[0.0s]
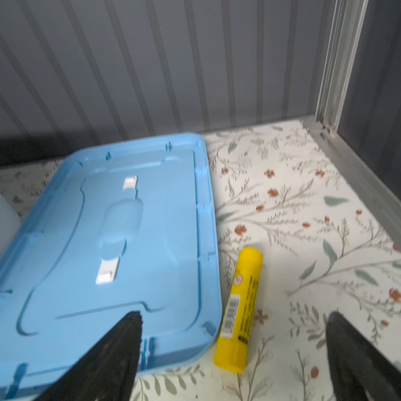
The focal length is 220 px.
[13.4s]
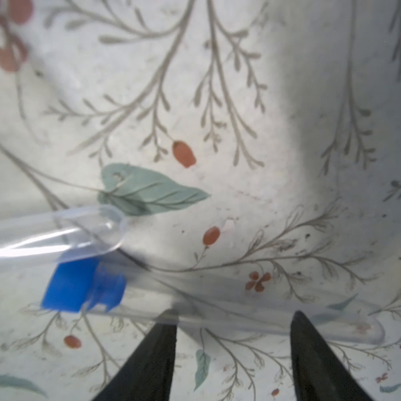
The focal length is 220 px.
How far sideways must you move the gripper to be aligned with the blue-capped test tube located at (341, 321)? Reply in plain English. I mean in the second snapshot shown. The left/right gap between the gripper fingers and the blue-capped test tube located at (341, 321) measures 6.4 cm to the right.
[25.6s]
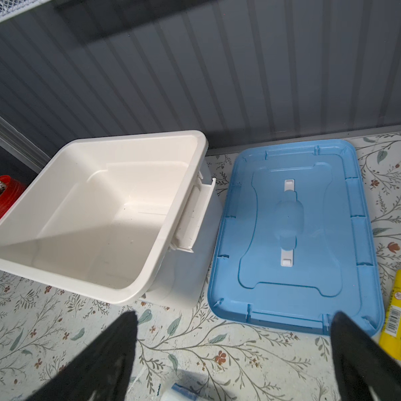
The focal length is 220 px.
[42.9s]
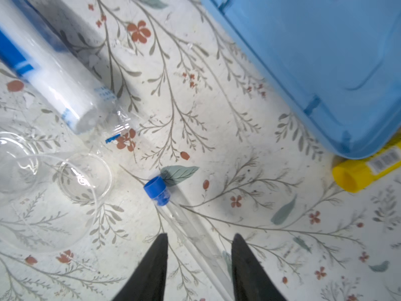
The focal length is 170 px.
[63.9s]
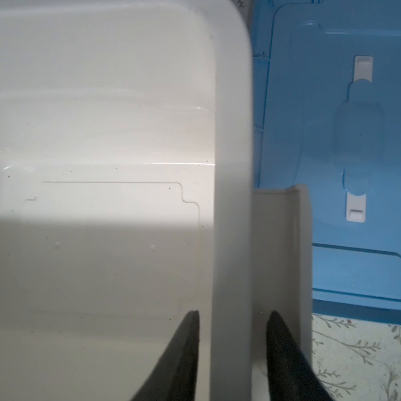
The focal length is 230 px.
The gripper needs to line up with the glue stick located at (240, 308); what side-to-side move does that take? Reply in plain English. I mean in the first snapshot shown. Compared with the fingertips, the glue stick located at (240, 308) sits off to the side by 0.8 cm to the right.
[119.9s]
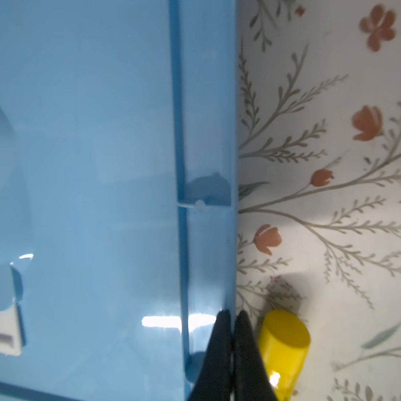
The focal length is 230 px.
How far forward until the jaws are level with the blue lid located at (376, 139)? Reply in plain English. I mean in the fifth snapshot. The forward distance from the fingertips along the approach axis to the blue lid located at (376, 139) is 16.9 cm.
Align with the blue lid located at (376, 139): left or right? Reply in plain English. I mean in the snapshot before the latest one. To reach the blue lid located at (376, 139), the hand has to go right.
